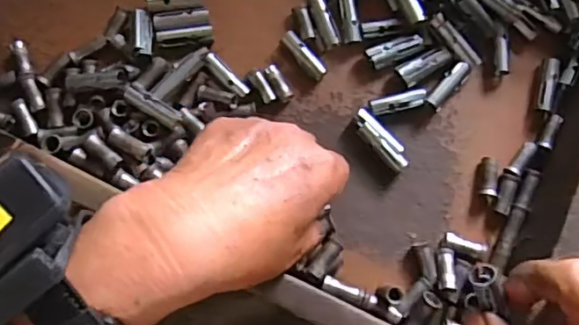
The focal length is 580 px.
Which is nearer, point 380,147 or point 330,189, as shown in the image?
point 330,189

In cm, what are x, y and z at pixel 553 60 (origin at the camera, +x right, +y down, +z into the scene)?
(17.5, -6.9, 37.7)

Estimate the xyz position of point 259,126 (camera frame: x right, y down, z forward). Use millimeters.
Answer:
(-15, -19, 292)

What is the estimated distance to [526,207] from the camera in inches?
14.21

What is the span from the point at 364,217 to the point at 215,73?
5.17 inches

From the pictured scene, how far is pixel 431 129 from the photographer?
0.376 m

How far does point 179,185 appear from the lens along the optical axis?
0.262m

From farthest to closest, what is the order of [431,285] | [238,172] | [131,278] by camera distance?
1. [431,285]
2. [238,172]
3. [131,278]

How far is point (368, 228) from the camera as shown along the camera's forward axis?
36.6 centimetres

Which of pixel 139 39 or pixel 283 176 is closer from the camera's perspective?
pixel 283 176

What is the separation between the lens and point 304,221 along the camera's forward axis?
276 millimetres

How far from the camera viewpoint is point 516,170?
36.3 cm

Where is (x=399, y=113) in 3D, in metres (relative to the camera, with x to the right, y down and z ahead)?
(0.071, -0.032, 0.374)

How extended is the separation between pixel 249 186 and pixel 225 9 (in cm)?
17.3

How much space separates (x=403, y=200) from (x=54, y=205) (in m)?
0.218

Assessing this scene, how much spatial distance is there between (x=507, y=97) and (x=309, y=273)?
176mm

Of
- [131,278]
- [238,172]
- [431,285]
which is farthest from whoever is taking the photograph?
[431,285]

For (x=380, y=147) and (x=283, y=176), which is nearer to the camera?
(x=283, y=176)

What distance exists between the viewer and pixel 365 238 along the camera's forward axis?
365 millimetres

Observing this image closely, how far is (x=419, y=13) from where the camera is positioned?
362mm

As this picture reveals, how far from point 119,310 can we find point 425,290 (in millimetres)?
184

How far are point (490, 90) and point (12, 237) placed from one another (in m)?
0.298

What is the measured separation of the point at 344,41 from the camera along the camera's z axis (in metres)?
0.375
